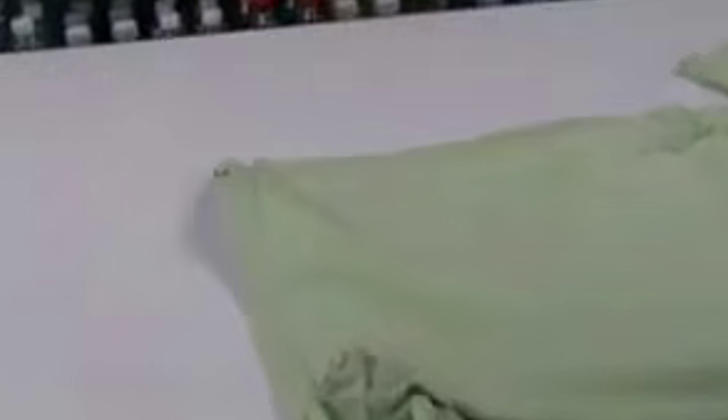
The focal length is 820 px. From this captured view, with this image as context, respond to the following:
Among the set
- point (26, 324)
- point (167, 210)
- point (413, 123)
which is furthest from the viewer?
point (413, 123)

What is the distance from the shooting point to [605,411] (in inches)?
11.93

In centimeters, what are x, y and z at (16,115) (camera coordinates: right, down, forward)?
(-23.0, -6.1, 54.7)

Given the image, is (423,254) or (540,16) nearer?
(423,254)

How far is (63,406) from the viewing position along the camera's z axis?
32.4cm

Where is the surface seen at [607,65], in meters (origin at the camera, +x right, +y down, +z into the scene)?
(0.171, -0.099, 0.592)

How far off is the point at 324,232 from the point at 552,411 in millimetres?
151

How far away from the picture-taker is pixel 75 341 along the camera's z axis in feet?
1.173

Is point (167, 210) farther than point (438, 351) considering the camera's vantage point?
Yes

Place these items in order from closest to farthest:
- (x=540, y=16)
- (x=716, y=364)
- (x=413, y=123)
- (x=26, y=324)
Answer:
(x=716, y=364)
(x=26, y=324)
(x=413, y=123)
(x=540, y=16)

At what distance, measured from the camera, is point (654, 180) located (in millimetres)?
448

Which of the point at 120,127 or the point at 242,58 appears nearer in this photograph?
the point at 120,127

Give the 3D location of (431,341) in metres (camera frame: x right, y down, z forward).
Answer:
(0.028, 0.055, 0.340)

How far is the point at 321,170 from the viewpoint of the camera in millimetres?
467

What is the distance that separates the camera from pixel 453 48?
2.049ft

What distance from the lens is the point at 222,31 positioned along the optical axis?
1379 mm

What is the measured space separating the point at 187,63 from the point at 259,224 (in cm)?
23.9

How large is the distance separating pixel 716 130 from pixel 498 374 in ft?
0.820

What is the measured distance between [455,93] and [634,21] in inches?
7.49

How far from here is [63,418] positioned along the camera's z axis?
1.044ft

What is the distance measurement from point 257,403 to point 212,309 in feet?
0.217

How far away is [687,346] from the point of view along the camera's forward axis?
332 millimetres

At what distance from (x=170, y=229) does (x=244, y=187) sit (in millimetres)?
45
